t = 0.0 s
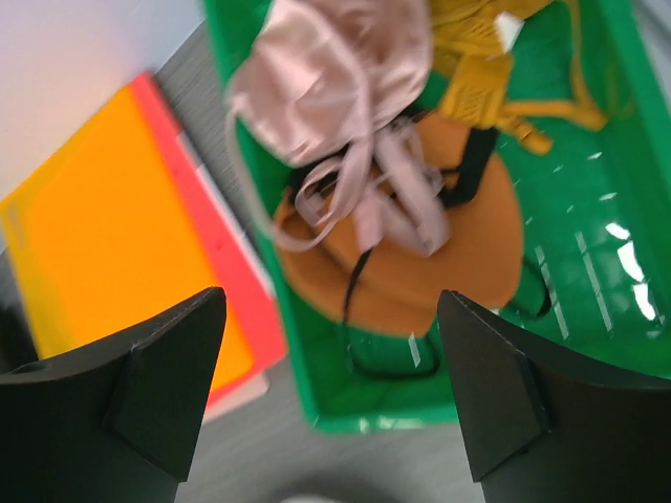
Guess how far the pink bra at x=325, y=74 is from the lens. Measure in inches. 11.8
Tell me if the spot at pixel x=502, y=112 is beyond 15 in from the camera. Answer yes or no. no
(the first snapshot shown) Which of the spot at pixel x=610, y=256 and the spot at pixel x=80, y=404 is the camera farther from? spot at pixel x=610, y=256
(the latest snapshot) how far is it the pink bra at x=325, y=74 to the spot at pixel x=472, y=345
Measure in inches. 9.7
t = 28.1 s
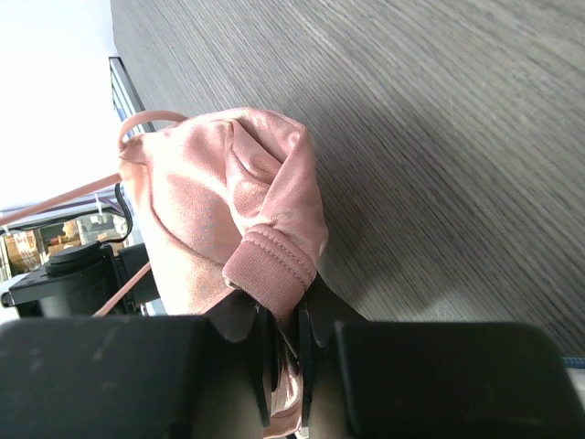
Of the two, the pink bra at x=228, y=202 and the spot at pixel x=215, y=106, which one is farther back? spot at pixel x=215, y=106
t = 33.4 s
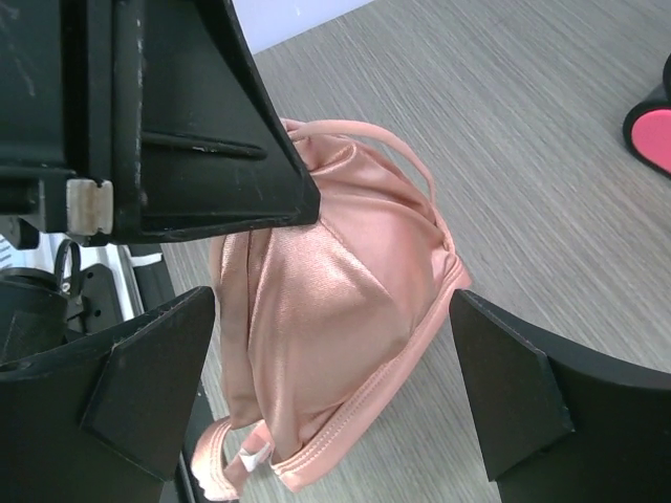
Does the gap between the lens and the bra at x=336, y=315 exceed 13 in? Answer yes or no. no
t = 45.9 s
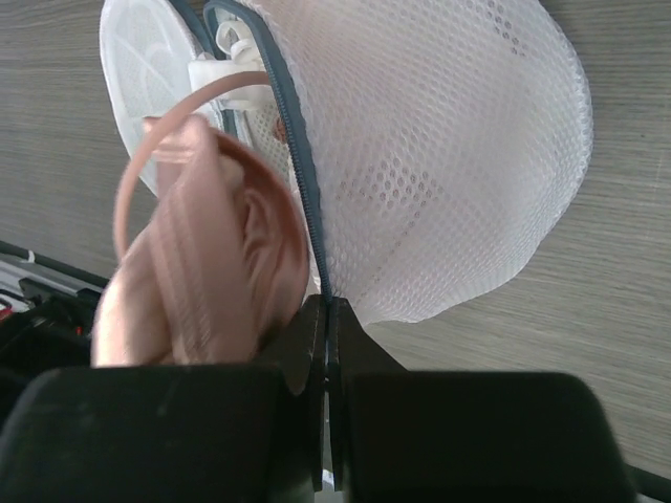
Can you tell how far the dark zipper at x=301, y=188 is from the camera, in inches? 4.4
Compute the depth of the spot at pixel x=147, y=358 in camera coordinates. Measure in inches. 4.4
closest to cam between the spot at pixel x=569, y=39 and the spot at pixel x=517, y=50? spot at pixel x=517, y=50
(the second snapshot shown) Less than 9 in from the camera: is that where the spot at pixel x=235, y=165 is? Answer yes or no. yes
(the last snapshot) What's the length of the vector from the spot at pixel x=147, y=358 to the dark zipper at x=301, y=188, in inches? 2.4
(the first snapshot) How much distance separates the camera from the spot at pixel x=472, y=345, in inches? 4.5
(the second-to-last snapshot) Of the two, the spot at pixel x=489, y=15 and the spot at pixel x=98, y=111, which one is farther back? spot at pixel x=489, y=15
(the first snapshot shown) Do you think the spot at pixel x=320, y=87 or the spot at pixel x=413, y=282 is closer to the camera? spot at pixel x=413, y=282
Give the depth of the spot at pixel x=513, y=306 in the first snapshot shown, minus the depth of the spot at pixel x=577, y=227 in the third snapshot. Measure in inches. -2.1
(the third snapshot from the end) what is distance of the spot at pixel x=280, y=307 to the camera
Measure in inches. 3.5
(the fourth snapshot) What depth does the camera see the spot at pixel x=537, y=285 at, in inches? 9.5
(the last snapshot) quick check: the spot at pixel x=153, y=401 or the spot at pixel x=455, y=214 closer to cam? spot at pixel x=153, y=401
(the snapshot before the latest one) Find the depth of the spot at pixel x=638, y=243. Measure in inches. 12.6
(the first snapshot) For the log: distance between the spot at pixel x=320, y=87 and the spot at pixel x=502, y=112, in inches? 5.1
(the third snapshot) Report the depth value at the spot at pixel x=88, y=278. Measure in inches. 14.5
